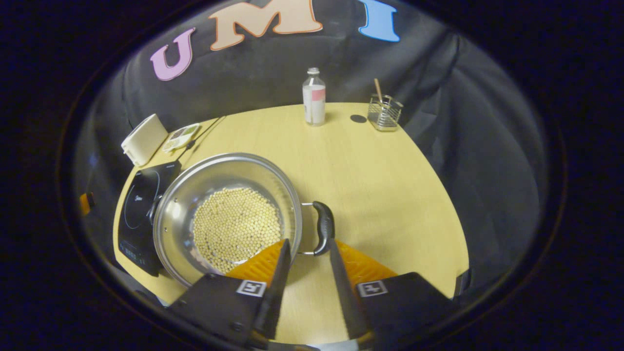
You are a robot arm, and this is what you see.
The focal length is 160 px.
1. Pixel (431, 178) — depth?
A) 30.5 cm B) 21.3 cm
A) 30.5 cm
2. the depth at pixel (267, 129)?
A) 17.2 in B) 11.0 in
A) 17.2 in
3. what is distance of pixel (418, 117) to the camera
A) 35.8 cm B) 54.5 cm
B) 54.5 cm
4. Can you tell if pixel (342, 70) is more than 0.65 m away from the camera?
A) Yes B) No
B) No
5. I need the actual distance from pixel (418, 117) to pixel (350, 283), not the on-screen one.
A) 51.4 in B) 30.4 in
B) 30.4 in
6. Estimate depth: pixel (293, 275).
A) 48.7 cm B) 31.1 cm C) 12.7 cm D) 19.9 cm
D) 19.9 cm
